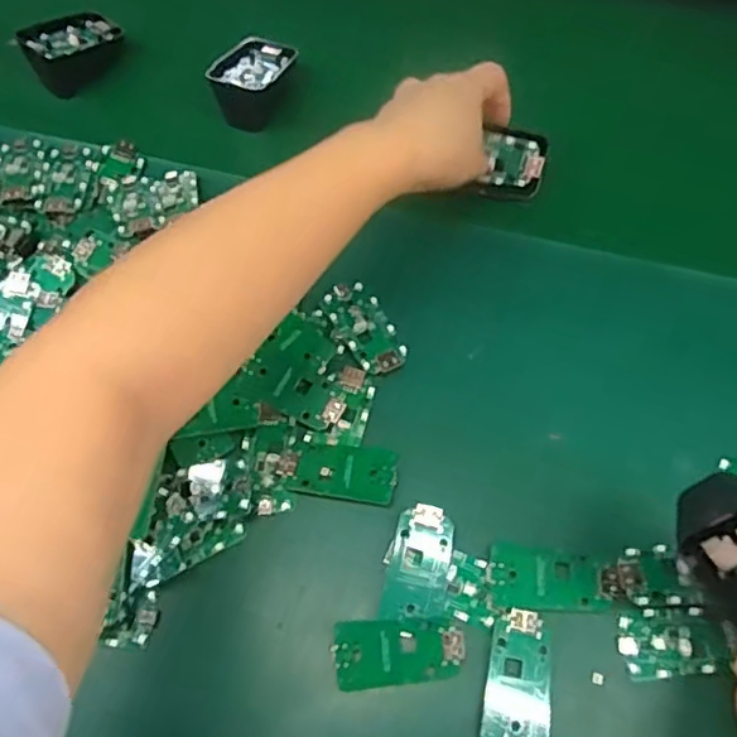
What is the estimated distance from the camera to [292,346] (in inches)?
16.69

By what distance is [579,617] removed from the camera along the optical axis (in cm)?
35.9

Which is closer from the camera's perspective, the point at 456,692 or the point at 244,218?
the point at 244,218

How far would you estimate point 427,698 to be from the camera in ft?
1.16

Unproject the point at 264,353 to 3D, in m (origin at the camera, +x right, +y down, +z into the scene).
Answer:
(-0.061, -0.008, 0.420)

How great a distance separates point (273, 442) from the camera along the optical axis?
1.333 ft

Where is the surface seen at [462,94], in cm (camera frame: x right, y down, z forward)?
(5.3, -15.5, 40.7)

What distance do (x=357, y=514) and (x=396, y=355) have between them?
0.319ft

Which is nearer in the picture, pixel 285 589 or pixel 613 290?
pixel 285 589

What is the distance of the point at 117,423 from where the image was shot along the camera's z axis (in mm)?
273

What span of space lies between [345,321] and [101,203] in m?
0.18

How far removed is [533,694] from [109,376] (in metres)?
0.24

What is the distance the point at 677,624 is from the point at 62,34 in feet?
1.82

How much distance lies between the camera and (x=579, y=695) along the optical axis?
348 mm

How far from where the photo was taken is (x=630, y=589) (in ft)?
1.18

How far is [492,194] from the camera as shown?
1.594ft

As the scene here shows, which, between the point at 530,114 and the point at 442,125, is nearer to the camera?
the point at 442,125

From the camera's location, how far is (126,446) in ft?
0.90

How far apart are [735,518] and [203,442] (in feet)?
0.87

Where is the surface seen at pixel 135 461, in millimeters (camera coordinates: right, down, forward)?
(-91, 36, 282)

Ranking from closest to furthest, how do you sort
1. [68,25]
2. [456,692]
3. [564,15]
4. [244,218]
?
[244,218], [456,692], [68,25], [564,15]

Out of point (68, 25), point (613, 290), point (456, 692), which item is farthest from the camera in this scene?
point (68, 25)

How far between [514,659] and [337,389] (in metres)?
0.17
